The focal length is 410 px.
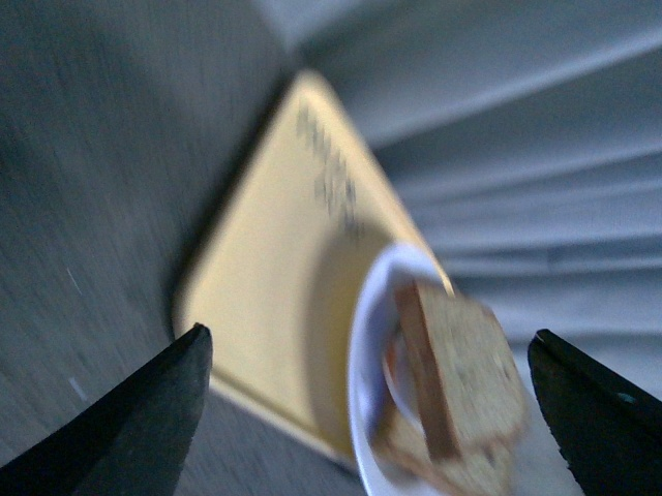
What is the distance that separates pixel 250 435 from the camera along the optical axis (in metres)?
0.213

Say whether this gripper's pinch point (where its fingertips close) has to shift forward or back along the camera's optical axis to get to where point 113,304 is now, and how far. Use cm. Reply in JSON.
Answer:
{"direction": "forward", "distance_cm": 7.0}

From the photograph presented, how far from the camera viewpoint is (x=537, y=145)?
327 mm

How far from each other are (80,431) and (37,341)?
10.4 centimetres

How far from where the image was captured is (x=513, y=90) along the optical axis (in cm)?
27.9

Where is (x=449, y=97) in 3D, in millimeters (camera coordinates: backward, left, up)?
(-303, -88, 116)

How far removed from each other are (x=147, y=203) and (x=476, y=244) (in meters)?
0.337

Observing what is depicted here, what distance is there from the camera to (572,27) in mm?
244

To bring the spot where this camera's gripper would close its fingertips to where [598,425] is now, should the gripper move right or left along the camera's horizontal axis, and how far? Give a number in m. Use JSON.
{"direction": "right", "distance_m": 0.042}

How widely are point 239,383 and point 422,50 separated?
259mm

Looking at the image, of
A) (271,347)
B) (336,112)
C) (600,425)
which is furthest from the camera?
(336,112)

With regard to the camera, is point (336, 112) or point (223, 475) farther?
point (336, 112)

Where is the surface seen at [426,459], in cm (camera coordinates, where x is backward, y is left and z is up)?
(-27.1, -6.3, -13.6)

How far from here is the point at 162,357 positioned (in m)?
0.087

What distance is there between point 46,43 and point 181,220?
3.57 inches

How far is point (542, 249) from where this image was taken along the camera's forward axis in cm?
43.2

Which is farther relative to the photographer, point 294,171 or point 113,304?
point 294,171

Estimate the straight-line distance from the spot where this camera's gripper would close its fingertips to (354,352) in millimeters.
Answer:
156

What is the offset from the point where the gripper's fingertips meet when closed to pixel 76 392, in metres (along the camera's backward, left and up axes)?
(-0.052, 0.104, -0.030)

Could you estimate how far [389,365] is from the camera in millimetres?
293

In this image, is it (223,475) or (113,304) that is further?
(223,475)

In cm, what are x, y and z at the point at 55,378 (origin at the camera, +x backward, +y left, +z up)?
(-14.9, 10.0, -4.6)

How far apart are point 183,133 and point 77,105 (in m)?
0.053

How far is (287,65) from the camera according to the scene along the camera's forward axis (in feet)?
1.009

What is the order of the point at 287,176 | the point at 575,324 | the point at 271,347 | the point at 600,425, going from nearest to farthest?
the point at 600,425 < the point at 271,347 < the point at 287,176 < the point at 575,324

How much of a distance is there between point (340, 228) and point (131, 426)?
254 millimetres

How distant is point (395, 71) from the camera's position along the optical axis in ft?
1.035
